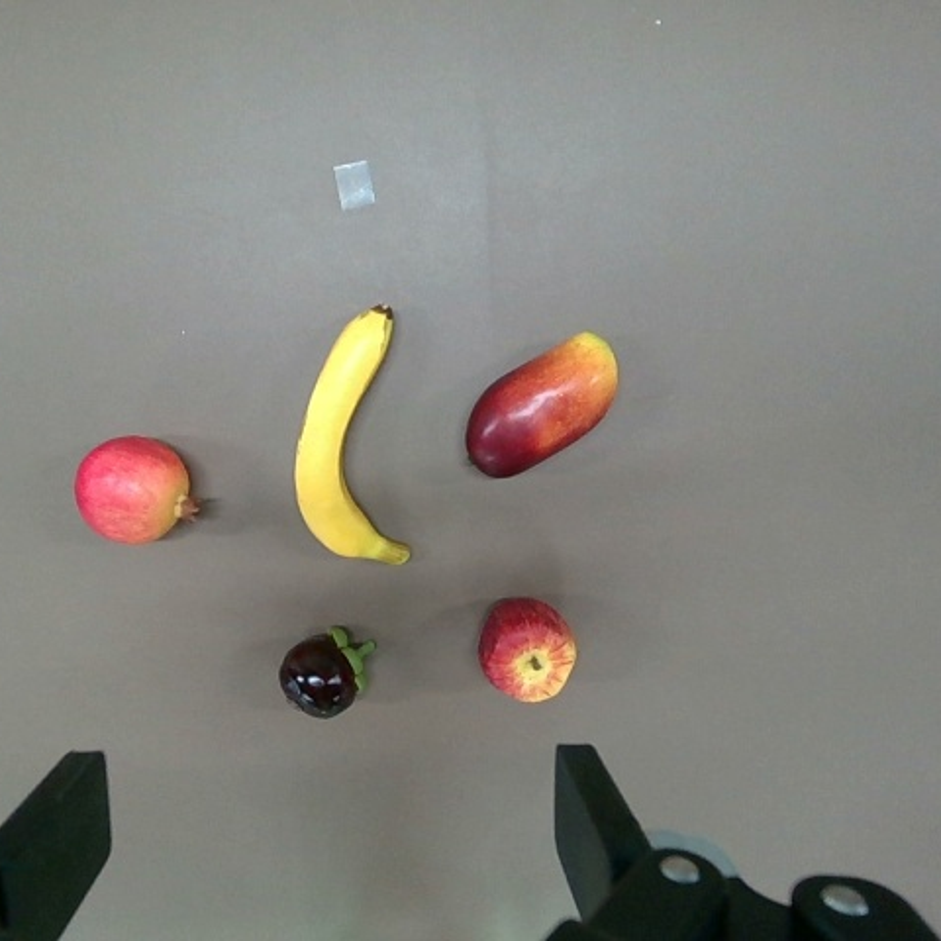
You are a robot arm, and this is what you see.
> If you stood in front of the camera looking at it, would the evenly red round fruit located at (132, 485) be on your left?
no
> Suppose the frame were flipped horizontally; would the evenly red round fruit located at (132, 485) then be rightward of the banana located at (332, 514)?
yes
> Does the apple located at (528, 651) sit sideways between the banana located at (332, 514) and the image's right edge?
yes
